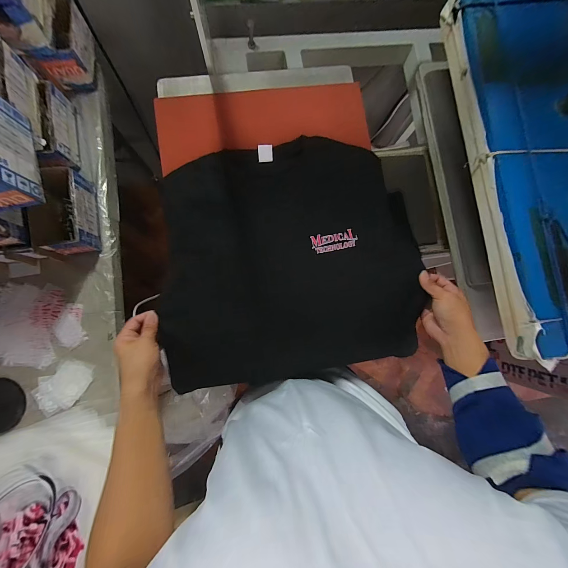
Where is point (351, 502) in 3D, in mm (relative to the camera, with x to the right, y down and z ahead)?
(52, 169, 196)

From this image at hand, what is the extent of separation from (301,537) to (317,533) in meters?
0.011

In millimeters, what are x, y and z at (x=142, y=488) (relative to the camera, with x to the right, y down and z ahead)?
(-177, 256, 318)

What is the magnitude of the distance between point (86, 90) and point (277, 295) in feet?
2.138

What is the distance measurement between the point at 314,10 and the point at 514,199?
636mm

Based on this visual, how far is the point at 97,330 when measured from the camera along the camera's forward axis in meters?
0.558

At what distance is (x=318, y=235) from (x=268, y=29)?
561mm

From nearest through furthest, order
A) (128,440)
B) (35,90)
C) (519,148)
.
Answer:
(128,440)
(519,148)
(35,90)

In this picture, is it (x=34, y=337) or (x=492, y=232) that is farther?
(x=34, y=337)

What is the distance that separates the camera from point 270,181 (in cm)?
47.6

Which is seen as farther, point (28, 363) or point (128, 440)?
point (28, 363)

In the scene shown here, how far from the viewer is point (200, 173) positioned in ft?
1.418

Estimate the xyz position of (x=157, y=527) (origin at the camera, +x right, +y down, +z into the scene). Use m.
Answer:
(-0.153, 0.295, 0.308)

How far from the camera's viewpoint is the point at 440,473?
8.03 inches

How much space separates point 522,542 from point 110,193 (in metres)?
0.810

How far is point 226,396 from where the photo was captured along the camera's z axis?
0.856m

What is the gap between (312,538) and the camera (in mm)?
177

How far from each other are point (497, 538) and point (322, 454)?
0.443 feet

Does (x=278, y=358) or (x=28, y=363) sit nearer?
(x=278, y=358)

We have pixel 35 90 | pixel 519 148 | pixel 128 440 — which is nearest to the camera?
pixel 128 440

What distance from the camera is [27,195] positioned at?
0.384 metres

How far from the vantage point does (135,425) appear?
34.8 cm

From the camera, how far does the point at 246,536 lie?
0.608 feet
